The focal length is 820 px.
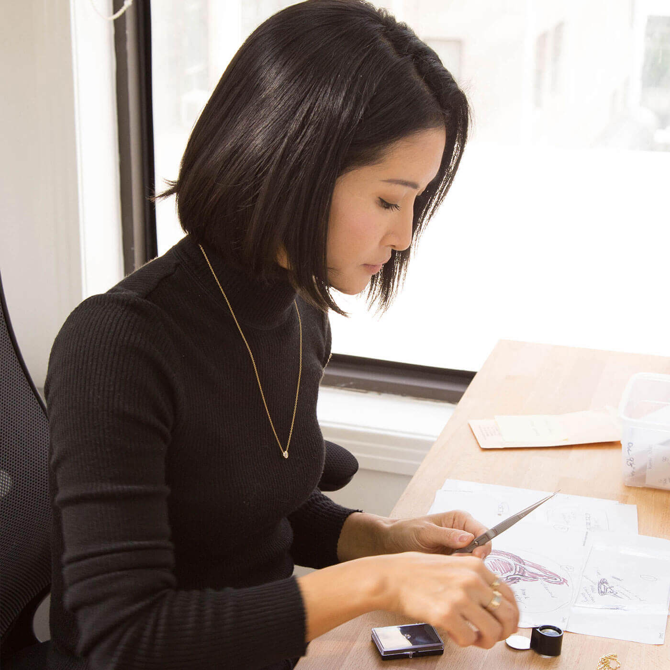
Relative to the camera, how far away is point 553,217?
1850 mm

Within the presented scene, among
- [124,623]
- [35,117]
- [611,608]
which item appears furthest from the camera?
[35,117]

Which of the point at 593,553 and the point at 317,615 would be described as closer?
the point at 317,615

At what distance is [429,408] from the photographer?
2008 mm

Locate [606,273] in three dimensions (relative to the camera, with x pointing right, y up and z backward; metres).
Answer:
(0.62, 0.14, -1.85)

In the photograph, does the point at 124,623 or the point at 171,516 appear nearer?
the point at 124,623

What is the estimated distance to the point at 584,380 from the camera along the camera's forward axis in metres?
1.60

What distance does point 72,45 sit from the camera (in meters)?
1.81

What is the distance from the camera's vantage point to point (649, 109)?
1720 mm

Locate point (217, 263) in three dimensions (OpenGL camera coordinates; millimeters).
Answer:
(-144, 87, -1003)

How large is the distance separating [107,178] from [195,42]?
1.28 ft

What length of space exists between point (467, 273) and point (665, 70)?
60 centimetres

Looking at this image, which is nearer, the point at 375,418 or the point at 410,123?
the point at 410,123

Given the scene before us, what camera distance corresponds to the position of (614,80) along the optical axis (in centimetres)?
173

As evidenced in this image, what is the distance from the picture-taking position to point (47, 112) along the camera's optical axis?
1.84 m

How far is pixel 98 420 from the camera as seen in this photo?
2.60 ft

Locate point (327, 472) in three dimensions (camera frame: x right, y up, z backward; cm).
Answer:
(-1, -21, -125)

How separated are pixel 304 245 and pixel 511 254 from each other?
1.08 m

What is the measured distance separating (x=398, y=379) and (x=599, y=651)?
4.07 ft

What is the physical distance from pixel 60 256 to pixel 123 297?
115cm

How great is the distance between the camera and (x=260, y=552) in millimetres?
1055

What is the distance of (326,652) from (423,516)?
0.90 feet

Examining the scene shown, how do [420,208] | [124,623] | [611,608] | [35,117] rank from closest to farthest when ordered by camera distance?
[124,623]
[611,608]
[420,208]
[35,117]
